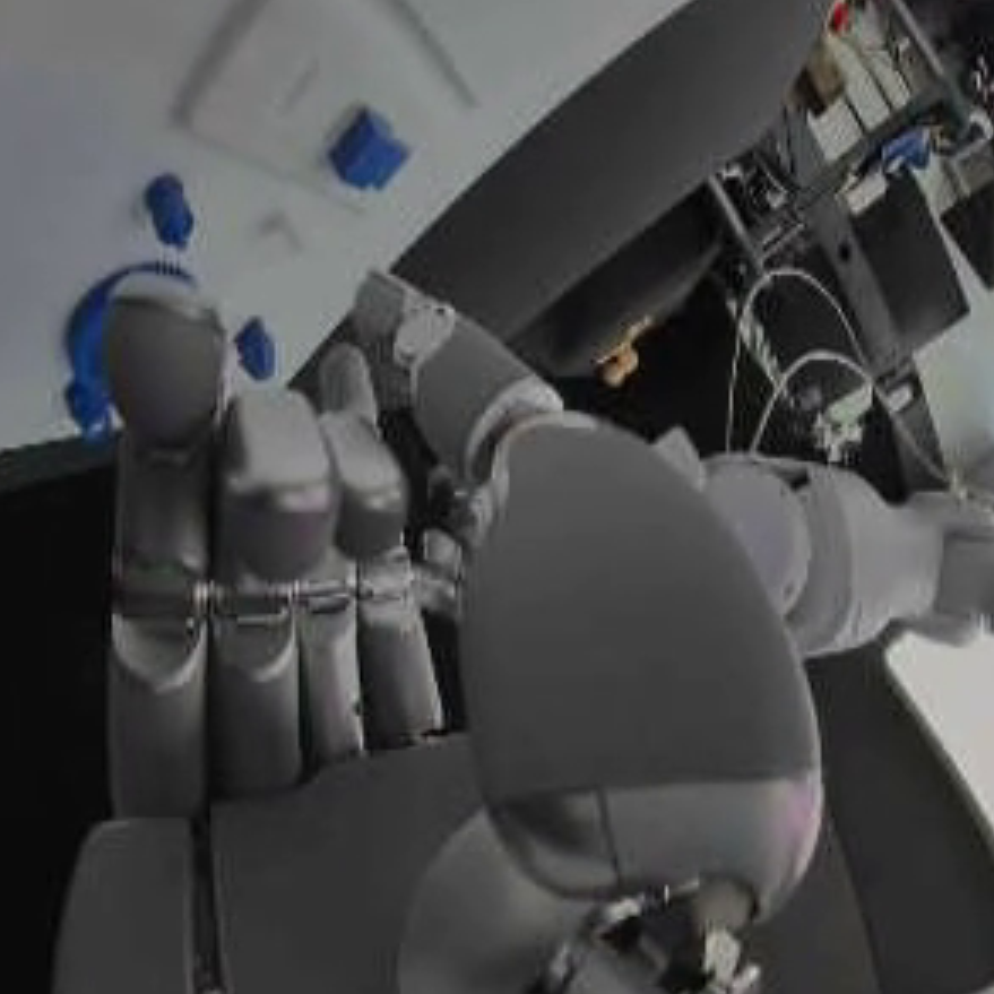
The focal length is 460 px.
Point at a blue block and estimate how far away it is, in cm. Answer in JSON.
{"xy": [368, 154], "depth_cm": 15.1}
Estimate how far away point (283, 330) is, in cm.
26.1
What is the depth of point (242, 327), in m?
0.23
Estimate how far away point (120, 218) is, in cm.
12.4
